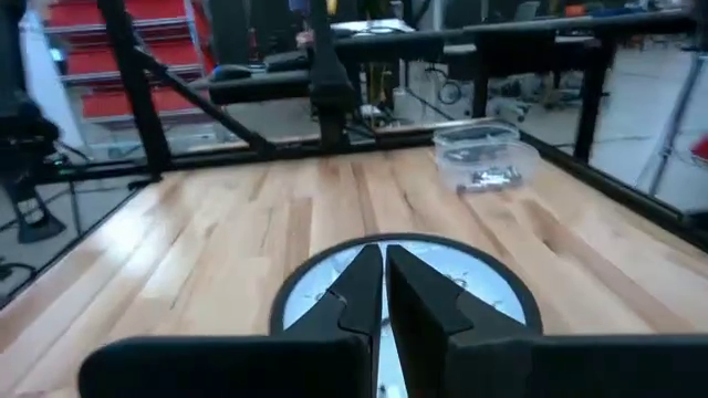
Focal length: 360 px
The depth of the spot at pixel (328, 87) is 697mm.
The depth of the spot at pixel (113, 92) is 3204mm.
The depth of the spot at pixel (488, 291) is 270mm.
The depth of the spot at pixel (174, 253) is 444mm.
